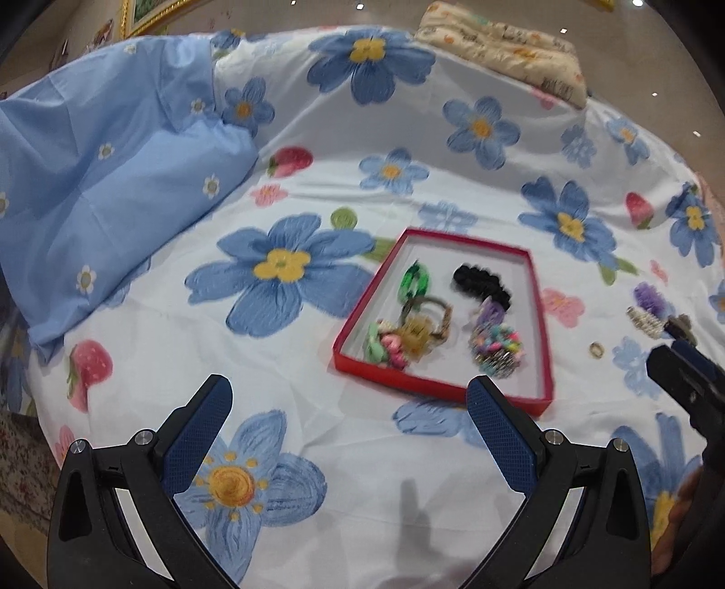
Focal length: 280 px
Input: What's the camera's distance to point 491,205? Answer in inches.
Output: 19.6 in.
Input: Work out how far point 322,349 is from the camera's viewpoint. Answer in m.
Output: 0.276 m.
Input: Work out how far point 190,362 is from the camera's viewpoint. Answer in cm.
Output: 25.0 cm.
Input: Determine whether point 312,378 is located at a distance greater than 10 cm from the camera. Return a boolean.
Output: True
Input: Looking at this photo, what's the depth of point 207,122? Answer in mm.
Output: 552 mm.
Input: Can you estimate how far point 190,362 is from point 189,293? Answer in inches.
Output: 5.2 in.
